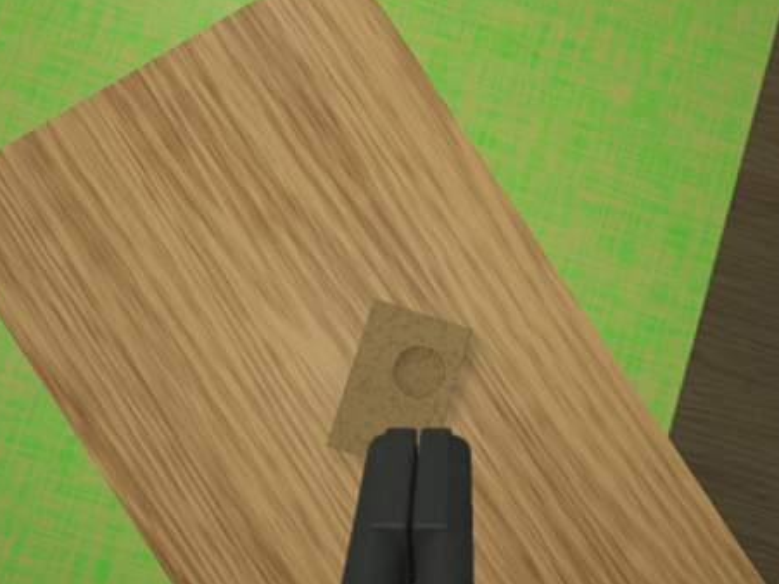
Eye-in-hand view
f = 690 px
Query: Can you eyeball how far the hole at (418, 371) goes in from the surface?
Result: roughly 5 millimetres
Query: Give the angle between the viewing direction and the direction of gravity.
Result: roughly 4 degrees
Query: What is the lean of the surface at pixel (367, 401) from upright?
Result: roughly 90 degrees
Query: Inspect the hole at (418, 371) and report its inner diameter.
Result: roughly 30 millimetres
